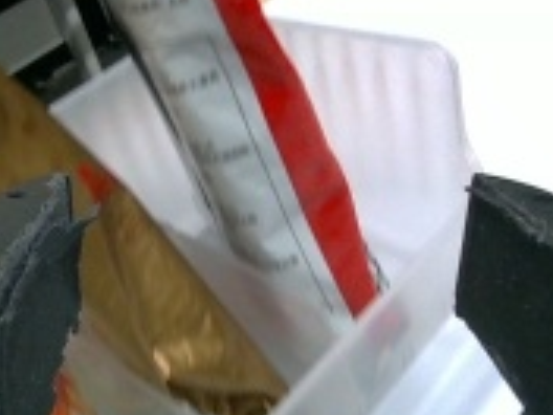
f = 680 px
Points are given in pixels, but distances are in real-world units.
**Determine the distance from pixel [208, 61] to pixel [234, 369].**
8.2cm

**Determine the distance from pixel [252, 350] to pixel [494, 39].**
29.1cm

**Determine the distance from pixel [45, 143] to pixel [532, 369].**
11.4cm

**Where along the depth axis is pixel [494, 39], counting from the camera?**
41.0cm

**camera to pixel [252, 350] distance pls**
19.2cm

